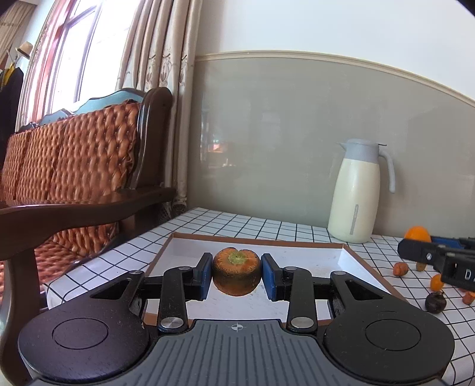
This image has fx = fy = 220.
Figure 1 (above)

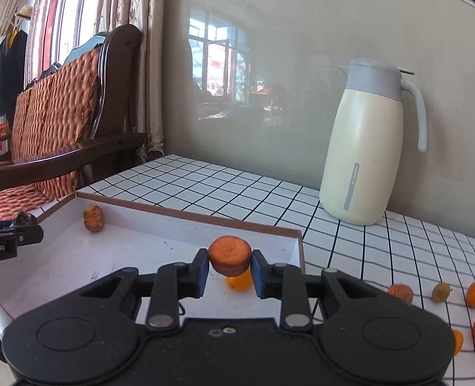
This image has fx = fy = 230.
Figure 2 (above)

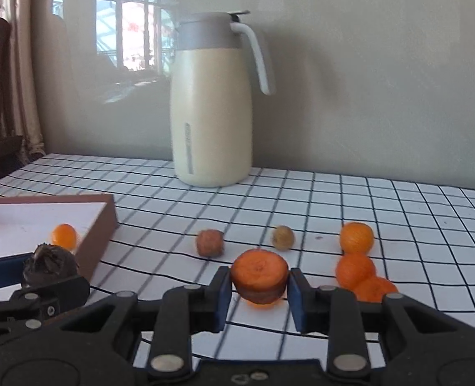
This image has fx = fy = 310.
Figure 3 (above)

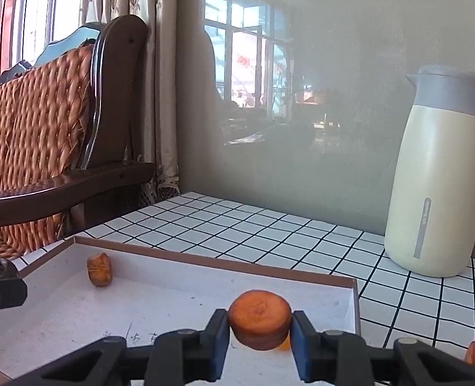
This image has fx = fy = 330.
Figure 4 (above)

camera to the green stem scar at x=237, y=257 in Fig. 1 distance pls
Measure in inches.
About 5.2in from the camera.
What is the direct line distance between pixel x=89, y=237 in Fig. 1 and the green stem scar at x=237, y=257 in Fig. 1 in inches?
About 26.5in, straight-line.
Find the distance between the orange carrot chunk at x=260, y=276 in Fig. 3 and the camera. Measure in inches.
Somewhere near 5.3in.
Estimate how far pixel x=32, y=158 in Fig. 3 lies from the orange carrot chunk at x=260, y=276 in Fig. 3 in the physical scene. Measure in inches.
It's about 33.2in.
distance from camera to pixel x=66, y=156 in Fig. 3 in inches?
The camera is 26.9in from pixel x=66, y=156 in Fig. 3.
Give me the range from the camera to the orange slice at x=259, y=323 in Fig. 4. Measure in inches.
About 5.0in.
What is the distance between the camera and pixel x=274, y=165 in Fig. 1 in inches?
Roughly 27.2in from the viewpoint.
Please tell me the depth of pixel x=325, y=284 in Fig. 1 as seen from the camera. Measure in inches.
Looks like 3.6in.
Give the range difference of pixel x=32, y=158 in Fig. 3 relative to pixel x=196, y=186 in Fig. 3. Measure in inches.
The gap is 9.3in.
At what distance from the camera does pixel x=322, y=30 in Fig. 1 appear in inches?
Somewhere near 22.1in.
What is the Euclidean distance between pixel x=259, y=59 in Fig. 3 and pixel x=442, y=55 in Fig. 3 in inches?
Straight line: 13.1in.
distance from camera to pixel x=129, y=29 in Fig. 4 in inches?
Approximately 25.6in.
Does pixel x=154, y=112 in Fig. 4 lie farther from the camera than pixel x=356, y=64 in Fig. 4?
yes
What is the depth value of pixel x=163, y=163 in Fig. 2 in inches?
About 22.6in.
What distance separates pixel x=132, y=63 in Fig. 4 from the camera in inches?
Depth: 26.8in.
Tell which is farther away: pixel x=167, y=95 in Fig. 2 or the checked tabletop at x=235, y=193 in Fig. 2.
Pixel x=167, y=95 in Fig. 2 is deeper.
